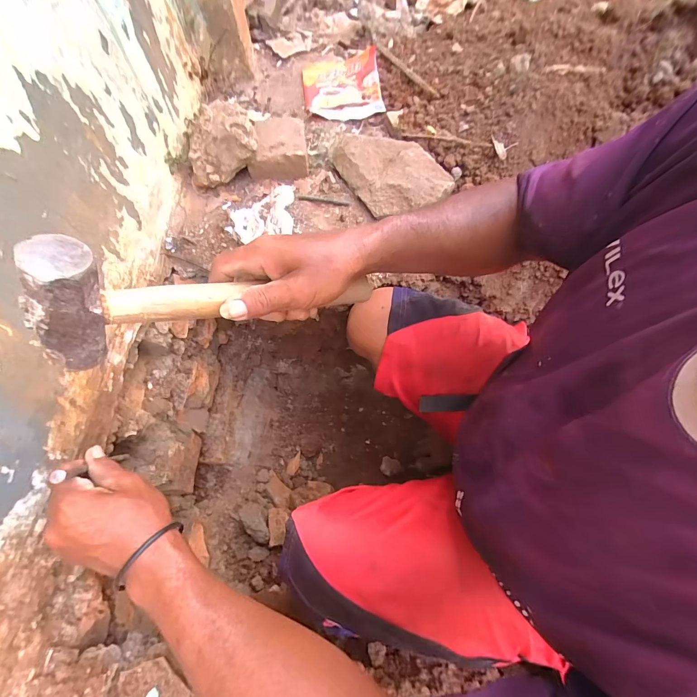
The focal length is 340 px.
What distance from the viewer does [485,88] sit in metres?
0.642

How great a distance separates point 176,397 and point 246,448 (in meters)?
0.264

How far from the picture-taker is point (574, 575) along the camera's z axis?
7.88 inches

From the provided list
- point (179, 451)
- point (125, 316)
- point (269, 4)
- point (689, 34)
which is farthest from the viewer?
point (269, 4)

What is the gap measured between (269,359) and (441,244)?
0.561m

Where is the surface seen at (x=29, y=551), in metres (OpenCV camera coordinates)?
(-0.298, 0.189, 0.319)

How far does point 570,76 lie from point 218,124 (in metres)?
0.634

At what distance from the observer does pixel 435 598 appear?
36.4 cm

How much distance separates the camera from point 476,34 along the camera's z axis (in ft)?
2.516

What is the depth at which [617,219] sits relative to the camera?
9.58 inches

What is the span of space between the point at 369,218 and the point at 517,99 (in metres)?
0.326

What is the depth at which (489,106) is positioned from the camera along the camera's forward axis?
62.8 centimetres

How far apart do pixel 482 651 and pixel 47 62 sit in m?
0.783

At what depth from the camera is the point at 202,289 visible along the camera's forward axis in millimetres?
278

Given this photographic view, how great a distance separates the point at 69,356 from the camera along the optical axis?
245mm

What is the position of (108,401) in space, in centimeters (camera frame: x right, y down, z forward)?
(-29.5, 6.5, 41.9)

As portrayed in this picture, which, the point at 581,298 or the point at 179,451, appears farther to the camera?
the point at 179,451

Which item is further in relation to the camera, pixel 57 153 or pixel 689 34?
pixel 689 34

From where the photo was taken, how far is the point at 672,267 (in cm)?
19.4

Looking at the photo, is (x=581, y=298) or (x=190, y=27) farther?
(x=190, y=27)

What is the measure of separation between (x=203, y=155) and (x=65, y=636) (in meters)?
0.663

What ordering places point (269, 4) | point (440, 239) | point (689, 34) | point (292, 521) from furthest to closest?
point (269, 4) > point (689, 34) > point (292, 521) > point (440, 239)

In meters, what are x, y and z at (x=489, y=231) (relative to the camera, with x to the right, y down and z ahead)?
(0.147, -0.122, 0.356)
